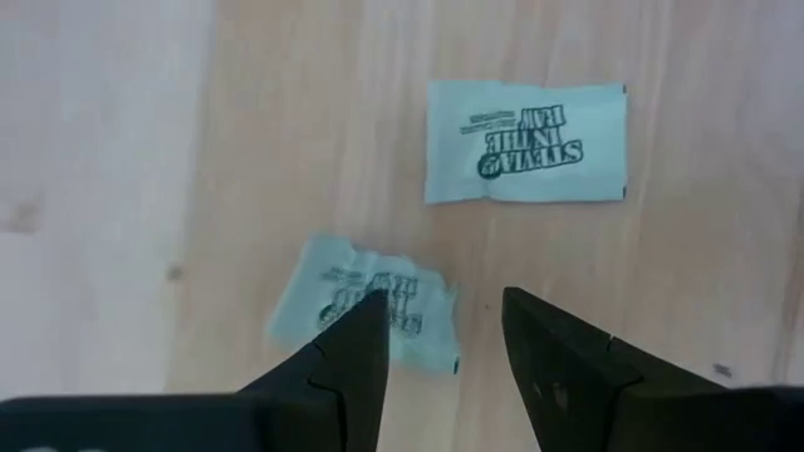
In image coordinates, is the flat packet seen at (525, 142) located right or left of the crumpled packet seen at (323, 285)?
Right.
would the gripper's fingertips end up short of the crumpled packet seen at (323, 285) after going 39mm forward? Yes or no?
No.
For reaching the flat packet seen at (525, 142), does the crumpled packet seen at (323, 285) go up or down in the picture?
Up.
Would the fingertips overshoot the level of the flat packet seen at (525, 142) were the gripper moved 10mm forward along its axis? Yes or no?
No.
